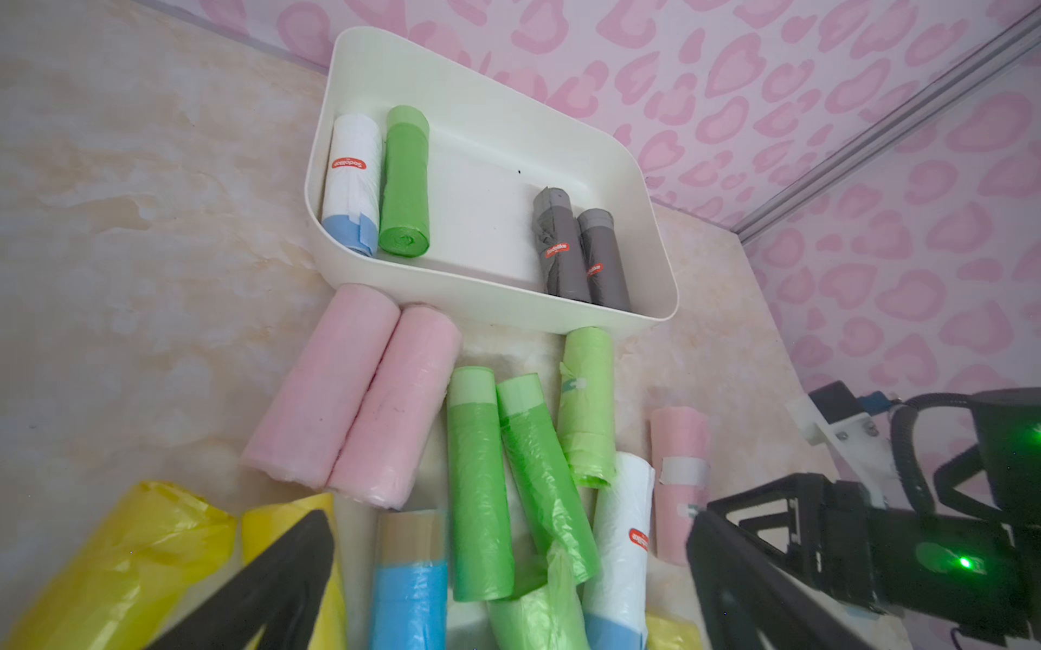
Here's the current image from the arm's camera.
Operator: Going by the picture, should the white roll seen at 355,152 be shifted left or right to make it more off-centre?
Options: right | left
Robot: left
Operator: Scanning the photo from right to left, which object comes up first: the pale green roll seen at 583,414 or the white roll seen at 355,152?
Options: the pale green roll | the white roll
Robot: the pale green roll
Operator: Relative to the white roll seen at 355,152, does the yellow roll seen at 265,522 belong to the foreground or the background of the shot?
Options: the foreground | the background
Robot: the foreground
Operator: For a vector drawn from the pale green roll seen at 583,414 to the yellow roll seen at 265,522 in image coordinates, does its horizontal component point left or right?
Options: left | right
Robot: left
Operator: With only the camera's flash lighting them and equally reflective surfaces, which should I tell someone will look brighter, the yellow roll seen at 265,522 or the pale green roll seen at 583,414?
Options: the yellow roll | the pale green roll
Robot: the yellow roll
